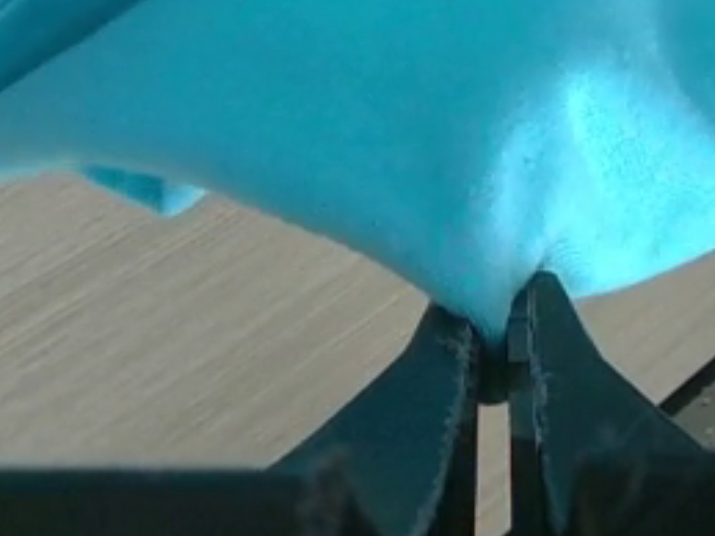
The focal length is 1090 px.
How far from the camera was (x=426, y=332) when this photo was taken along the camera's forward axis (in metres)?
0.117

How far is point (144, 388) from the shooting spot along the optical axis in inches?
11.09

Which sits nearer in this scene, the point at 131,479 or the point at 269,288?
the point at 131,479

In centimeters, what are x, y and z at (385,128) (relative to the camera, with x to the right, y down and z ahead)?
(0.4, -2.1, 16.2)

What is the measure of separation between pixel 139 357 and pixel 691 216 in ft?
0.501

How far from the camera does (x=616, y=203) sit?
0.159 meters

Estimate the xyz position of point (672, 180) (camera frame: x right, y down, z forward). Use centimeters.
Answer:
(4.9, -1.3, 16.4)

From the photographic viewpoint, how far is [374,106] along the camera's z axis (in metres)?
0.165

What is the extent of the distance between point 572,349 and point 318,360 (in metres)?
0.210

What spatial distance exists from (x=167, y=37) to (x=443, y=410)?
0.110 meters

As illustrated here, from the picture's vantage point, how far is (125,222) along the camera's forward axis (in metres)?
0.250

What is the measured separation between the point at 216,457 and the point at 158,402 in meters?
0.033

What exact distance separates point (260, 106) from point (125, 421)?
136 millimetres

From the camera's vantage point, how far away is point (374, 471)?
80mm

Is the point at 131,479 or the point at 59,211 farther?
the point at 59,211

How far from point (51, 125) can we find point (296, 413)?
154mm

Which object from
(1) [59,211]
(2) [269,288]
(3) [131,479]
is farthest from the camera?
(2) [269,288]

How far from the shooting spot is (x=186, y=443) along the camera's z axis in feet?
0.988

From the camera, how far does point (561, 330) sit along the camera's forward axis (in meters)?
0.113

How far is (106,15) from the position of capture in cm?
20.4

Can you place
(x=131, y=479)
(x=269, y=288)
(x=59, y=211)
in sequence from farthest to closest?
(x=269, y=288)
(x=59, y=211)
(x=131, y=479)

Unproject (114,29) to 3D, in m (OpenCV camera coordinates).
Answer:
(-0.041, -0.041, 0.188)
